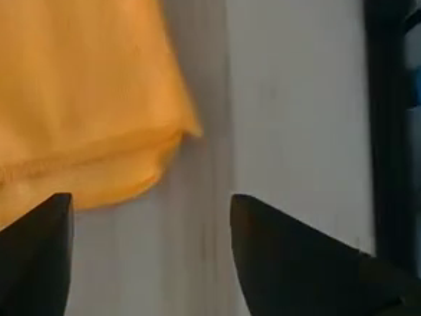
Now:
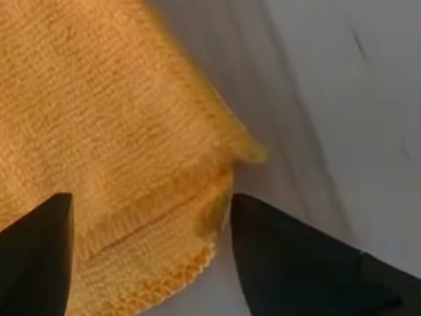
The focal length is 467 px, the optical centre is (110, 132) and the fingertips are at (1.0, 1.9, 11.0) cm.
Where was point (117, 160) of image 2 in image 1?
[115, 108]
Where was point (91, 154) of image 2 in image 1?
[101, 99]
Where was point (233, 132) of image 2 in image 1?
[188, 111]
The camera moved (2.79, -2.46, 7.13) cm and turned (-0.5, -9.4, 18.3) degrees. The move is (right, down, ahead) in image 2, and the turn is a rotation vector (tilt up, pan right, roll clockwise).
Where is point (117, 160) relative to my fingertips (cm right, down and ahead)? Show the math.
Match in image 1: (115, 108)
Lens distortion: small
Without the rotation = (115, 108) rotated by (0.5, 9.4, -18.3) degrees = (183, 91)
Disparity in y = 91 - 160 = -69 px
Pixels from centre = 91 - 132 = -41 px
Depth = (focal length * move down - pixels from centre * move ahead) / disparity = (467 * (-2.46) - (-41) * 7.13) / (-69) = (-1148.82 - (-292.33)) / (-69) = -856.49 / (-69) = 12.4 cm
Right of the camera = (x - centre x) * depth / focal length = (117 - 110) * 12.4 / 467 = 0.2 cm
Down from the camera = (y - centre y) * depth / focal length = (160 - 132) * 12.4 / 467 = 0.7 cm
Offset = (right, down, depth) - fingertips = (0.2, 0.7, 12.4) - (1.0, 1.9, 11.0) = (-0.8, -1.2, 1.4) cm
Between the fingers? no
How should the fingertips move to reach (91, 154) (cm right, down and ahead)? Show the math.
Match in image 1: (101, 99)
Lens distortion: small
Without the rotation = (101, 99) rotated by (0.5, 9.4, -18.3) degrees = (166, 87)
Disparity in x = 166 - 91 = 75 px
Pixels from centre = 166 - 110 = 56 px
Depth = (focal length * move right - pixels from centre * move ahead) / disparity = (467 * 2.79 - 56 * 7.13) / 75 = (1302.93 - 399.28) / 75 = 903.65 / 75 = 12.0 cm
Right of the camera = (x - centre x) * depth / focal length = (91 - 110) * 12.0 / 467 = -0.5 cm
Down from the camera = (y - centre y) * depth / focal length = (154 - 132) * 12.0 / 467 = 0.6 cm
Offset = (right, down, depth) - fingertips = (-0.5, 0.6, 12.0) - (1.0, 1.9, 11.0) = (-1.5, -1.3, 1.0) cm
Between the fingers? maybe
